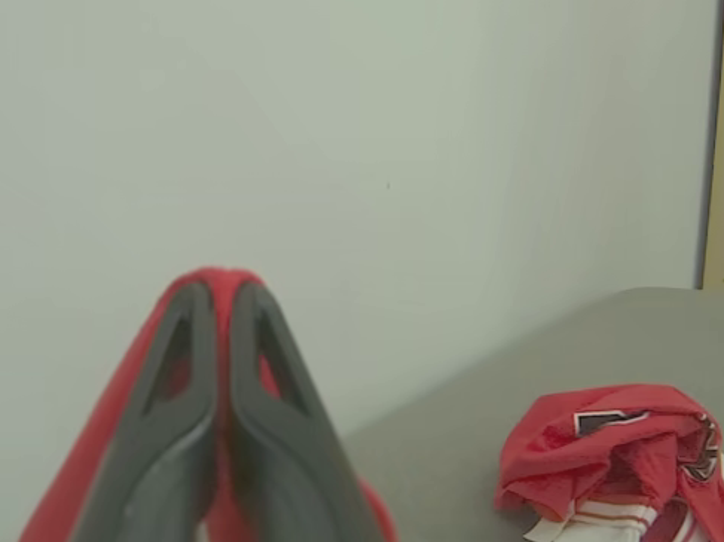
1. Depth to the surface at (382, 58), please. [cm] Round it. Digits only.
83
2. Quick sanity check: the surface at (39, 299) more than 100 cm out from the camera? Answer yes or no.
no
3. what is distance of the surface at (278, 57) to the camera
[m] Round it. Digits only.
0.71
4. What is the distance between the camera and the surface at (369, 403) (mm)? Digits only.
898
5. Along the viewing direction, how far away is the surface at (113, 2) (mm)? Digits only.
558
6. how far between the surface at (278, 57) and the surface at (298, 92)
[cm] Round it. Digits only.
4
